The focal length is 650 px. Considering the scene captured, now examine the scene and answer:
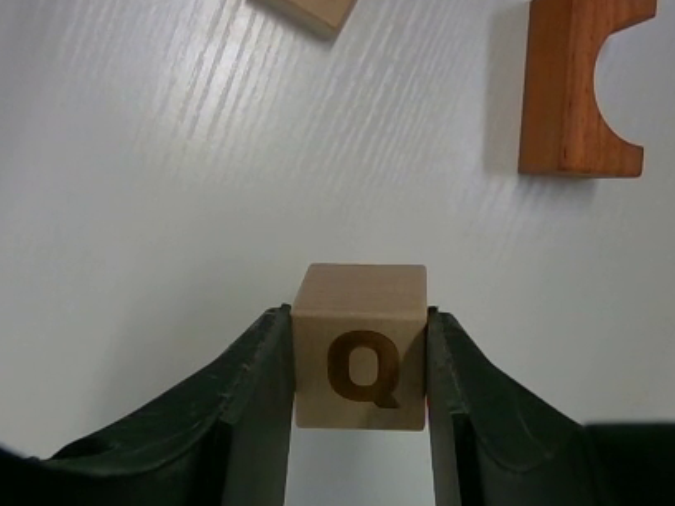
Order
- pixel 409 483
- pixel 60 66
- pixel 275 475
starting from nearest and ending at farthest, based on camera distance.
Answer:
pixel 275 475, pixel 60 66, pixel 409 483

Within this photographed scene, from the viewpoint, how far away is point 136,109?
0.20 metres

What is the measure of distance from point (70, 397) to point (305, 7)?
0.448 feet

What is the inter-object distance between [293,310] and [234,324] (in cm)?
7.2

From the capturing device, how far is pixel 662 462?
32mm

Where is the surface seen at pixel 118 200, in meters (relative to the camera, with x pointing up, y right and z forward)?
(0.016, -0.065, 0.199)

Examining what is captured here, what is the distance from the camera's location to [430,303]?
0.716 feet

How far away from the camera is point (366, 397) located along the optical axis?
14.1 centimetres

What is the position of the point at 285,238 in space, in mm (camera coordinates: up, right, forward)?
(4, -16, 208)

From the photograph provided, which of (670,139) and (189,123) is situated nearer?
(189,123)

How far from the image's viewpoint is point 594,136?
0.19 meters

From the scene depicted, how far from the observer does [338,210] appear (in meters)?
0.21

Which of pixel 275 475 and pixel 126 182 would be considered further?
pixel 126 182

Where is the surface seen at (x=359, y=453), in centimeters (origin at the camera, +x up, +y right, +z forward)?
(-6.8, 0.8, 21.9)

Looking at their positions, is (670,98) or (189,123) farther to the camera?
(670,98)

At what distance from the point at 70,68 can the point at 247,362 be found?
0.13 meters

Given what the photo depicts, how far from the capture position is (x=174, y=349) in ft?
0.68

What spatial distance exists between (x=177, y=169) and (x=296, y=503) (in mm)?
115

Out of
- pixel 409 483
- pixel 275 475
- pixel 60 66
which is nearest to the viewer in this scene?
pixel 275 475

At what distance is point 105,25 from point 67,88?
2.1 cm

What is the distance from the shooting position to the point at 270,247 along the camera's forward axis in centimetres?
20.8

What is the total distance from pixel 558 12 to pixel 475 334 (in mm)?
108

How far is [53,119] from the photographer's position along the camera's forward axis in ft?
0.64
